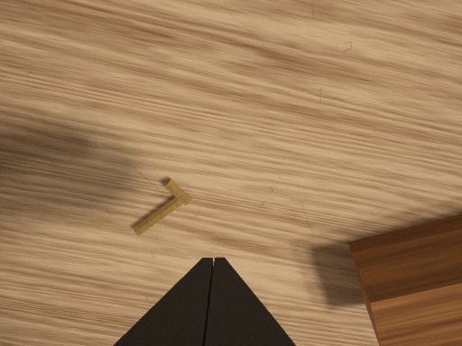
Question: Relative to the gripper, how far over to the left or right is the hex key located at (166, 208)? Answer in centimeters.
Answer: About 2.9 centimeters to the left, I think.

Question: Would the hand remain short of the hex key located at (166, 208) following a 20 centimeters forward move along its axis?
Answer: nope

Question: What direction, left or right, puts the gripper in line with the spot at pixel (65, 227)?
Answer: Left, as far as I can tell.

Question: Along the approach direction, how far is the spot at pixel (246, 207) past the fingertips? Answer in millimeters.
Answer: Looks like 77 millimeters.

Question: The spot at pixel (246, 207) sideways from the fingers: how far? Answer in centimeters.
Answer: Roughly 1.3 centimeters to the right for the spot at pixel (246, 207).

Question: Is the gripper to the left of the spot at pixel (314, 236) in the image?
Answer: yep

